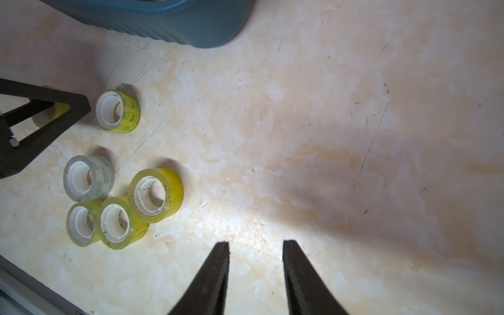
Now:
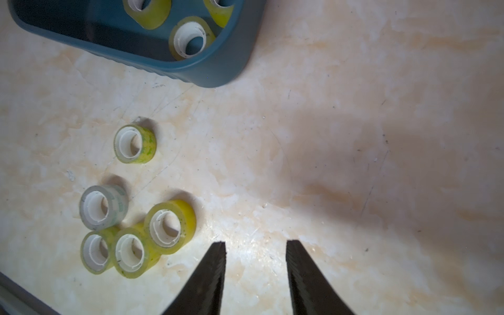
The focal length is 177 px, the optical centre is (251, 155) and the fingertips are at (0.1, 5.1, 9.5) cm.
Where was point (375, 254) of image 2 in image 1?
[375, 216]
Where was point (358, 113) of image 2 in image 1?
[356, 61]
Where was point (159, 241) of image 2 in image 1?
[144, 210]
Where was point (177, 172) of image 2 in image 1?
[162, 139]
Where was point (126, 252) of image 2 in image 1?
[112, 224]
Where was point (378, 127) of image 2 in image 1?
[378, 76]
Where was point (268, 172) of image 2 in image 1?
[258, 133]
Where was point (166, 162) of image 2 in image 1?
[151, 130]
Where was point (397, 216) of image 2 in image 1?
[399, 174]
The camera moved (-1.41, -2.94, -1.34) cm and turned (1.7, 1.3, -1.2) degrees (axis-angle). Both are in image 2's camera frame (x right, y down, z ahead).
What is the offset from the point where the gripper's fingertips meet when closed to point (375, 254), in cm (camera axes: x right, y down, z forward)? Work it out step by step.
Same point in image 1: (375, 216)
Lens distortion: small, but non-square pixels can throw off triangulation
Depth ≈ 15.3 cm
Right of the camera ≈ 10.7 cm
Down from the camera ≈ 8.0 cm
Offset = (right, down, depth) − fingertips = (10.7, 8.0, 15.3) − (0.1, 5.1, 9.5) = (10.6, 2.9, 5.8) cm
If I closed now, would that point be between the fingertips? no
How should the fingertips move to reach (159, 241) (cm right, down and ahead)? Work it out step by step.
Same point in image 1: (144, 210)
Lens distortion: small, but non-square pixels can throw off triangulation
Depth ≈ 17.9 cm
Right of the camera ≈ -9.4 cm
Down from the camera ≈ 8.1 cm
Offset = (right, down, depth) − fingertips = (-9.4, 8.1, 17.9) − (0.1, 5.1, 9.5) = (-9.5, 3.0, 8.4) cm
If I closed now, would that point be between the fingertips? no
